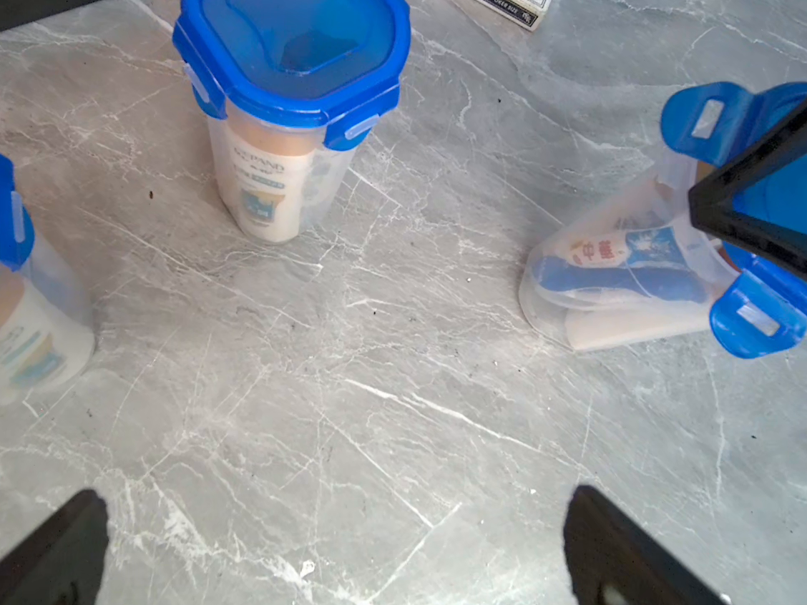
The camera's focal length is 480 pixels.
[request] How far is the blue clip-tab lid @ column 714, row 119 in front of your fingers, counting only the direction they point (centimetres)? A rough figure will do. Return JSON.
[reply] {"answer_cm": 12}
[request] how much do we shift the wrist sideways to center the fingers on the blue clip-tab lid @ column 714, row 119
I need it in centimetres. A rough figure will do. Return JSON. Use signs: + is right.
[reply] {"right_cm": 14}
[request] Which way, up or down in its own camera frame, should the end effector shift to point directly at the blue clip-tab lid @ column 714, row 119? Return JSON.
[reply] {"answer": "up"}
